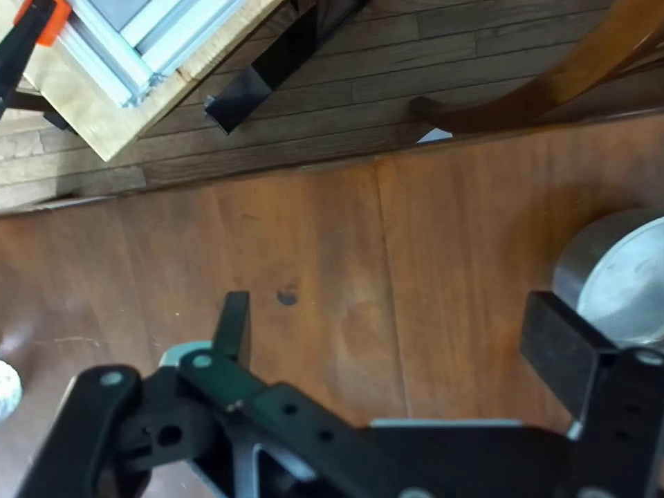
So how far away from us is pixel column 373, row 59 in this picture, in inches? Return JSON. -> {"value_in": 46.4}
Which is nearer in depth, pixel column 28, row 238 or pixel column 578, row 50? Return JSON. -> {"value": "pixel column 578, row 50"}
For pixel column 605, row 298 and pixel column 556, row 452, whose distance to the camera is larger? Return JSON. -> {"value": "pixel column 605, row 298"}
depth of pixel column 469, row 352
Measure in inches. Return JSON. -> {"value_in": 19.5}
What's the distance to pixel column 321, row 281 from the camera position, in inches? Return JSON. -> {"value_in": 18.7}
